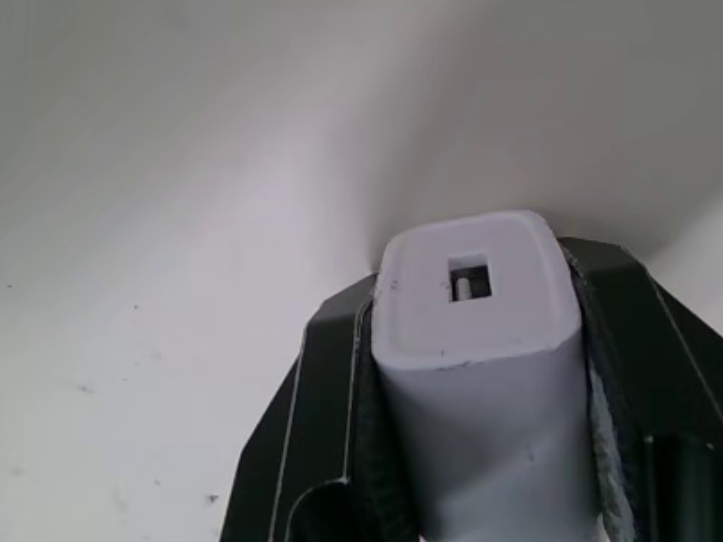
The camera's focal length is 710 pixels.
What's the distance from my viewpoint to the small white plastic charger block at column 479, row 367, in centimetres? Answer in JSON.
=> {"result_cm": 7.0}
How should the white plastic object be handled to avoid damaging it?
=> Grip its sides gently but firmly.
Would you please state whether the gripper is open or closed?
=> The gripper is closed around an object.
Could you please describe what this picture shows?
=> A black two-fingered gripper holds a white plastic block with rounded corners and a small rectangular opening, against a white, lightly marked surface.
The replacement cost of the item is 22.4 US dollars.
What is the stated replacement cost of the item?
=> 22.4 US dollars
